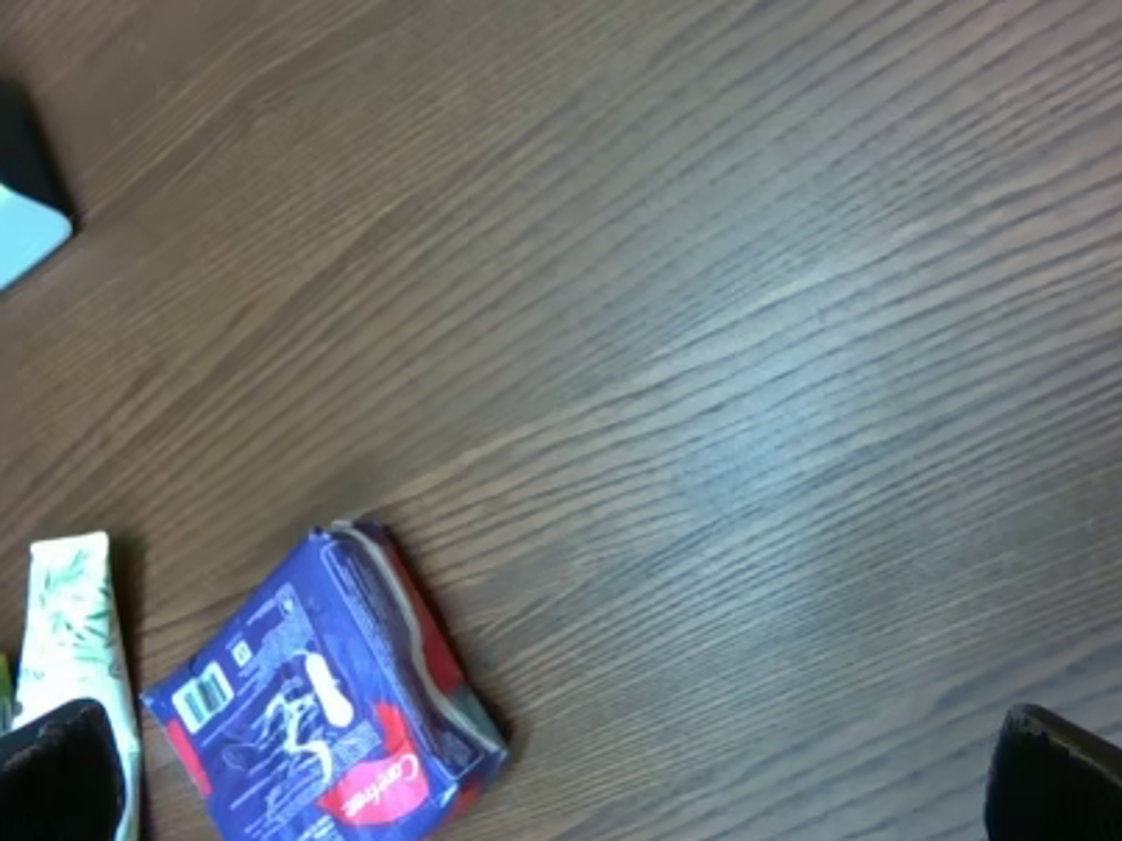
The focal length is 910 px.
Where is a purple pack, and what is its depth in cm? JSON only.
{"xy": [318, 714], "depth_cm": 36.4}
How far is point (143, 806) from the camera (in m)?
0.471
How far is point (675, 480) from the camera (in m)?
0.376
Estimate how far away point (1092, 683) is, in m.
0.321
